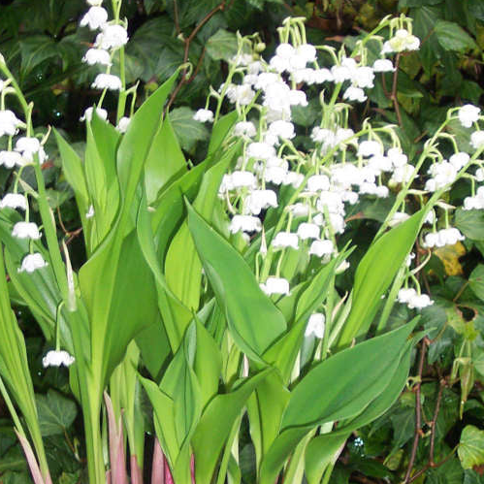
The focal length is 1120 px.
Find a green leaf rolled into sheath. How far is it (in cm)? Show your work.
Position in the image: (236, 290)
Edges: (187, 203), (269, 346)
Size in the image = √((269 − 187)² + (346 − 203)²) = 165 px
Physical size ≈ 8.9 cm
Distance = focal length × physical size / size in the image = 1120 × 8.9 / 165 = 60.4 cm
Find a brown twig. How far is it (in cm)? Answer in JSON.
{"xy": [208, 19], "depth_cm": 81.8}
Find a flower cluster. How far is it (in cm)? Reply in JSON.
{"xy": [103, 38], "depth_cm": 62.8}
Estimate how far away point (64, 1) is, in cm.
84.2
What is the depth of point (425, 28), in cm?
83.6
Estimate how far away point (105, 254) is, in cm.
62.2
